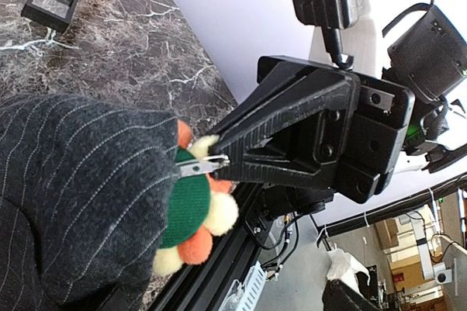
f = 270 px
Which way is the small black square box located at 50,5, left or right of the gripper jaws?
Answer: left
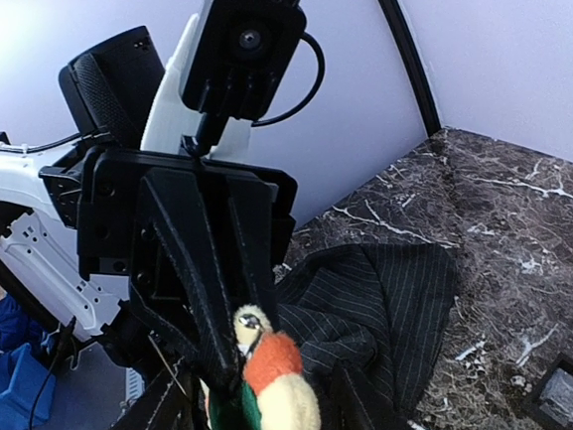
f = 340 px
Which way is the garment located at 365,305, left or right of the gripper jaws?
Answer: right
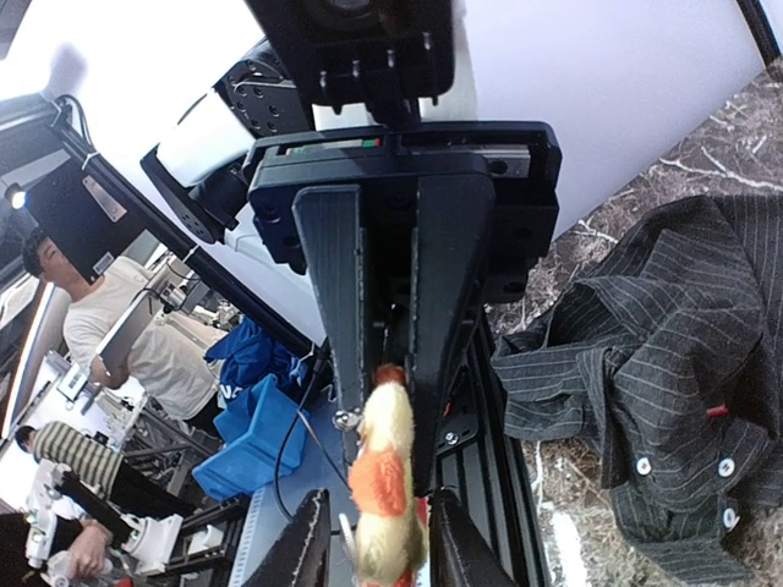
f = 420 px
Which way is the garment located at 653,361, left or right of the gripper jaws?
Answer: right
